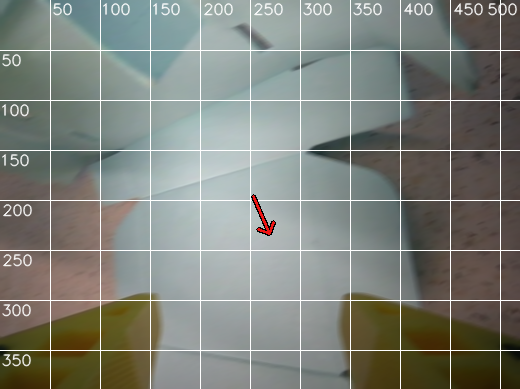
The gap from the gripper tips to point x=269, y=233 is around 9.8cm.
